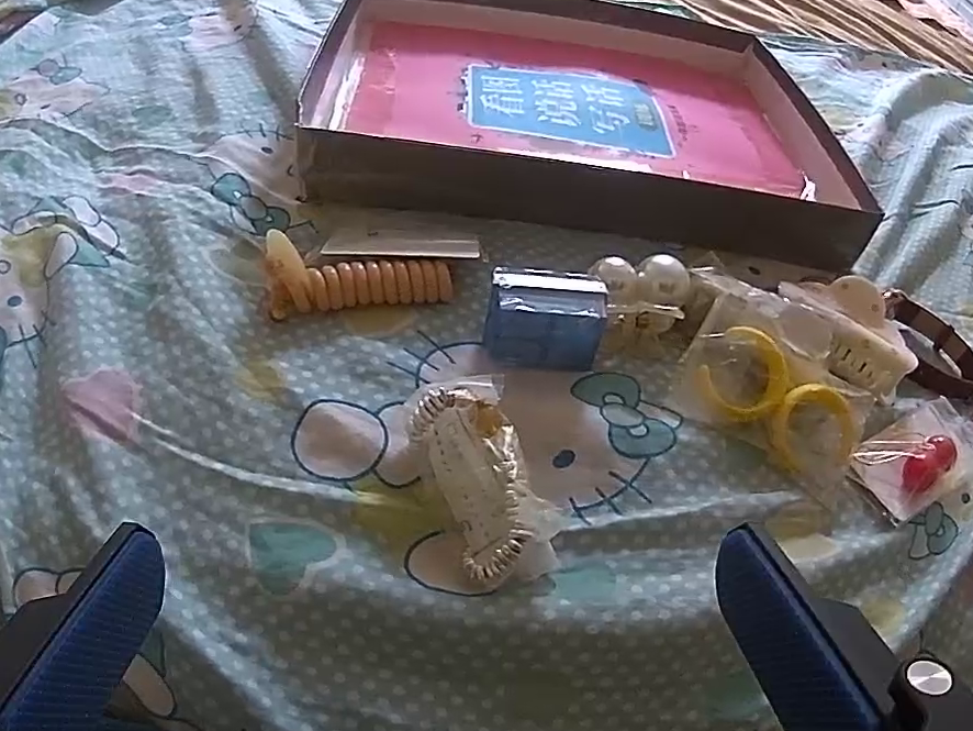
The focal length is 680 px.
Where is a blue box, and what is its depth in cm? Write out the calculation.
Location: (544, 319)
Edge pixels: (485, 315), (606, 325)
Apparent size = √((606 - 485)² + (325 - 315)²) = 121 px
True size ≈ 4.4 cm
Distance from the camera = focal length × true size / apparent size = 680 × 4.4 / 121 = 24.7 cm
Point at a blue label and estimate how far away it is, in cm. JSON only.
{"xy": [574, 106], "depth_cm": 38.2}
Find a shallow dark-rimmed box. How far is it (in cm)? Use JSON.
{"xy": [446, 96], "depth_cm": 37.9}
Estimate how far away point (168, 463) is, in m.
0.22
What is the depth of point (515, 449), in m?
0.21
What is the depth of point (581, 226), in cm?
31.3
